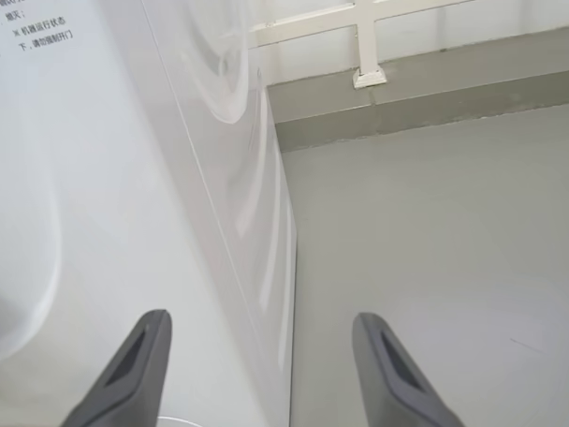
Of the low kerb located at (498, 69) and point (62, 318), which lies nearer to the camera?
point (62, 318)

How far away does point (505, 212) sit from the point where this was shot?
~72.6 cm

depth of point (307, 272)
~70.5 cm

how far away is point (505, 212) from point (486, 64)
~45.6 cm

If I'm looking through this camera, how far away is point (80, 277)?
~29.9 cm

